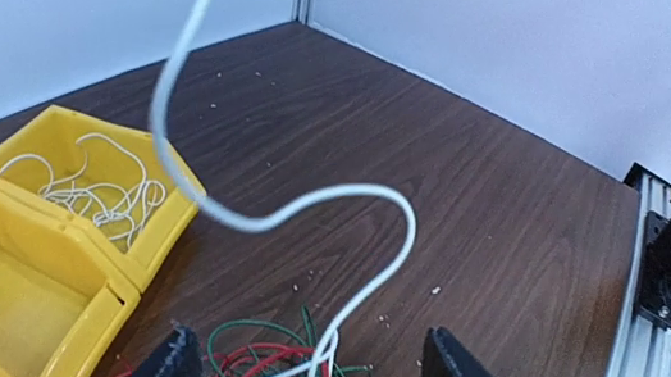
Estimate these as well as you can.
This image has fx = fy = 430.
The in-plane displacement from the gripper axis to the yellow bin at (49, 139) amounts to 25.9 centimeters to the left and 7.9 centimeters down.
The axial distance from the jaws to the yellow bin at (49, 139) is 27.2 centimeters.
